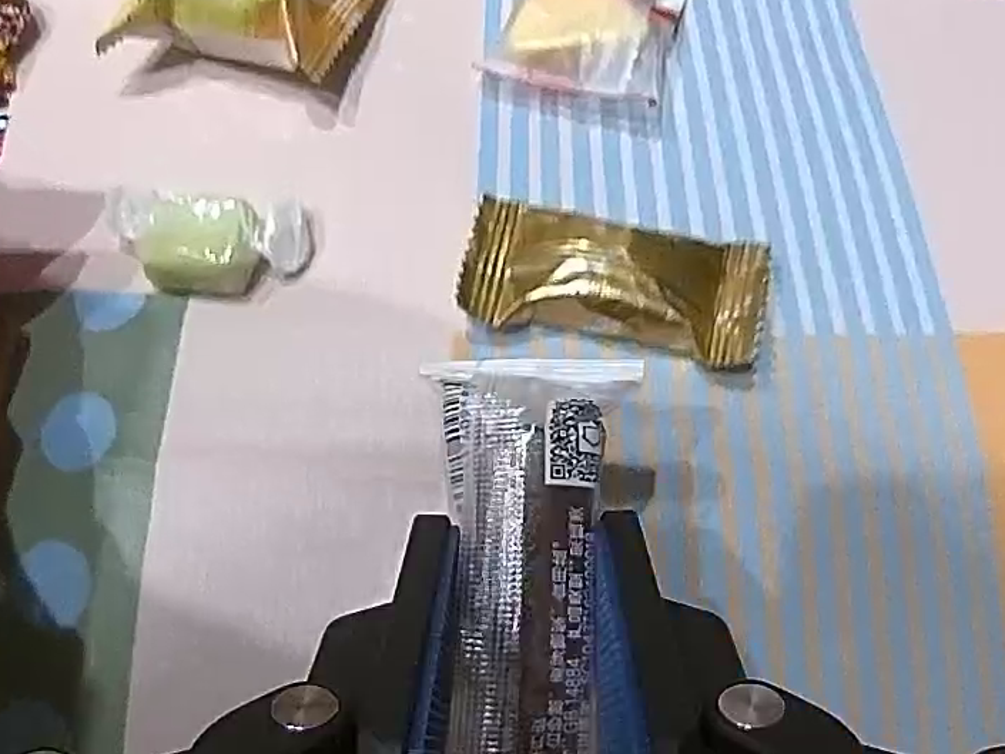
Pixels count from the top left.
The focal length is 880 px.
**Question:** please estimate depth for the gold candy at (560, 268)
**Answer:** approx. 6.6 in

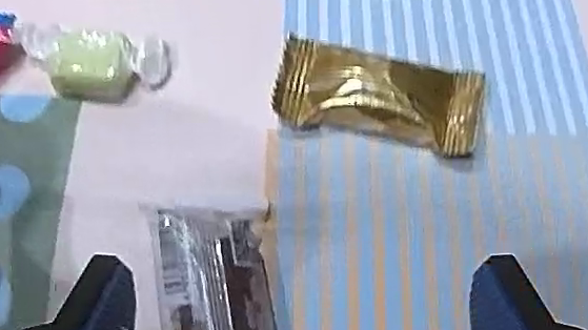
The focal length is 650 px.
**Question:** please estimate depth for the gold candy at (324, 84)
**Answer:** approx. 7.2 in

